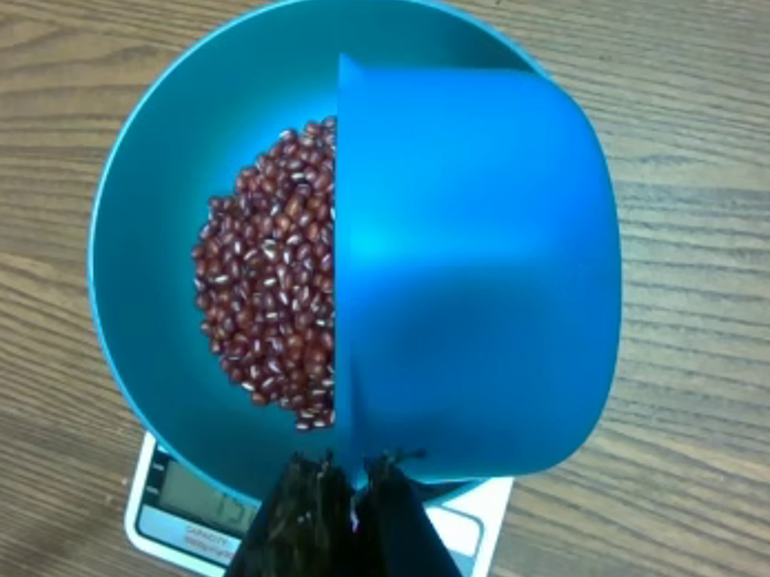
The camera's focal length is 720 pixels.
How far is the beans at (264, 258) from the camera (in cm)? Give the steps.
Actual size: about 9.8 cm
Edges: (264, 154), (264, 405)
Size in the image = 405 - 154 = 251 px
Depth = focal length * actual size / size in the image = 720 * 9.8 / 251 = 28.1 cm
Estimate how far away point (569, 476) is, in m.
0.300
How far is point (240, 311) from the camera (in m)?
0.274
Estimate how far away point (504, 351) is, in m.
0.100
